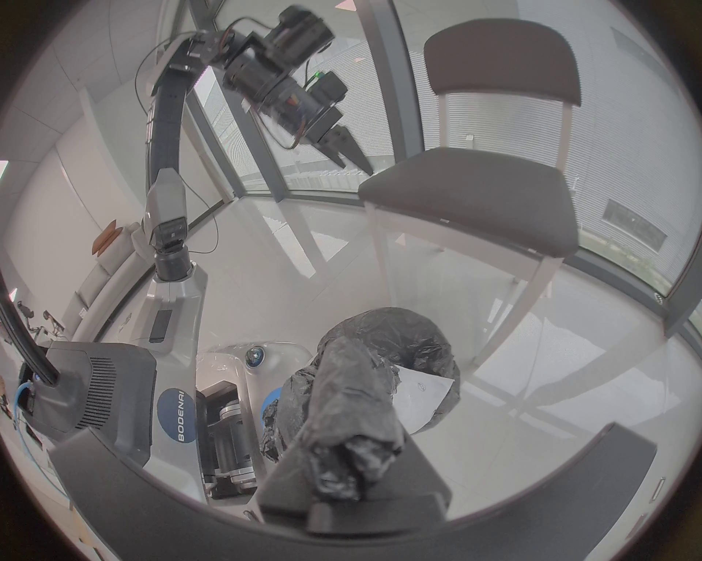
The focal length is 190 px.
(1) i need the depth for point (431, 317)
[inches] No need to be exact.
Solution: 22 in
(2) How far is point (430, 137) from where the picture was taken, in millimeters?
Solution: 655 mm
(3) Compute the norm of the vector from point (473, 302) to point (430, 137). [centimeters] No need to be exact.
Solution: 70 cm
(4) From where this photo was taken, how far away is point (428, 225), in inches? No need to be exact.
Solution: 12 in
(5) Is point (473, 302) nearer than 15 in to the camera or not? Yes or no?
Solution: no
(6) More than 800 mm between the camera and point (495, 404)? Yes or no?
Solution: no
